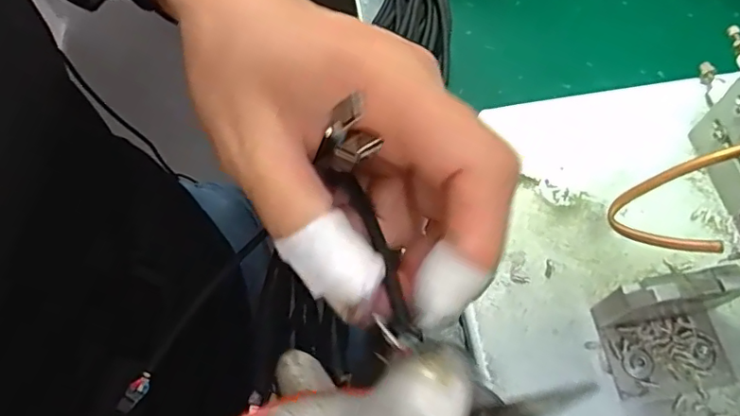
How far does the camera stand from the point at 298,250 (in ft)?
0.50

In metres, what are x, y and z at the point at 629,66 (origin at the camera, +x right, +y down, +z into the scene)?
(0.153, -0.084, 0.328)

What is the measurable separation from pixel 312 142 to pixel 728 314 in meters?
0.21

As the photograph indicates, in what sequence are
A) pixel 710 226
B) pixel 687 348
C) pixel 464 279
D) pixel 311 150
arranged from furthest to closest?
pixel 710 226 > pixel 687 348 > pixel 311 150 > pixel 464 279

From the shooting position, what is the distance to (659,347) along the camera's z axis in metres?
0.24

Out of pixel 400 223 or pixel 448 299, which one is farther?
pixel 400 223

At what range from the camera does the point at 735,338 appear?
0.25 m

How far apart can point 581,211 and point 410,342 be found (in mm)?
155

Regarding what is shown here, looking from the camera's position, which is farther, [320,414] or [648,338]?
[648,338]

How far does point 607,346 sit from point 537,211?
69 mm

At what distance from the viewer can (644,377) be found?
0.24 meters

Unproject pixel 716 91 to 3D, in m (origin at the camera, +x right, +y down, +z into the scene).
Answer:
(0.181, -0.061, 0.291)

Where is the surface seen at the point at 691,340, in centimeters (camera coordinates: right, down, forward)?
(13.8, 5.7, 24.3)

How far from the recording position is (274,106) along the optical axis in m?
0.16

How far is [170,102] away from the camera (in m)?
0.56

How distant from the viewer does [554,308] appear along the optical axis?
25.6 cm

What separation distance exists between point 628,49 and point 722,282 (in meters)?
0.17

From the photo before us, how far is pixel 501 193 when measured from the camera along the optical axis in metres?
0.13

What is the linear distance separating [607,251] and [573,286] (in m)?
0.03

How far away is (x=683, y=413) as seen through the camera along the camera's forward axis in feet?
0.77

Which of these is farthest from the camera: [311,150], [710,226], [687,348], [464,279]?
[710,226]

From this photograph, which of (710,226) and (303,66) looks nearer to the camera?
(303,66)

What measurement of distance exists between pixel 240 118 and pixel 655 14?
0.981 feet
